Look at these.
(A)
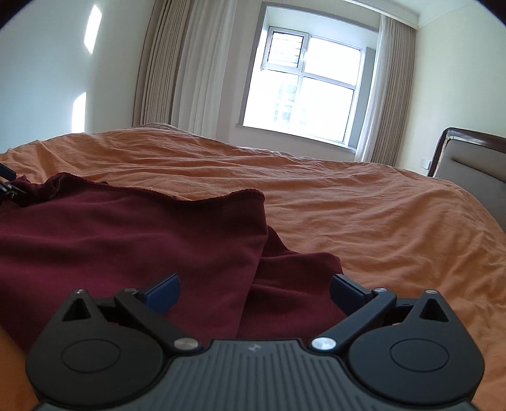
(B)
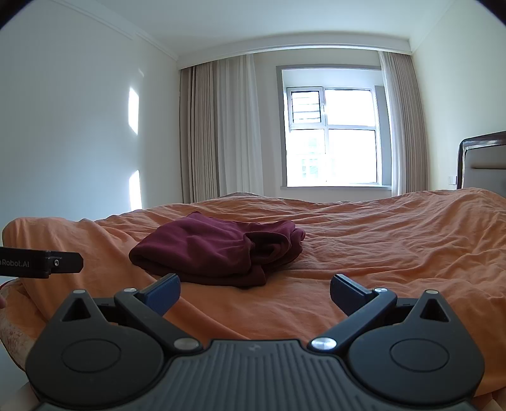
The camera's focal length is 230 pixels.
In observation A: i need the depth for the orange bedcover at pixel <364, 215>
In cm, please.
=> I'd estimate 40 cm.
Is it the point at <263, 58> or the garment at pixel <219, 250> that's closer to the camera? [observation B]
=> It's the garment at pixel <219, 250>.
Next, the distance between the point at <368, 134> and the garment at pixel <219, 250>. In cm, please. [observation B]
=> The distance is about 375 cm.
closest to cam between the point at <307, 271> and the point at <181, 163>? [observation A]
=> The point at <307, 271> sits closer.
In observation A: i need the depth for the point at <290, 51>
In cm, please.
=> About 282 cm.
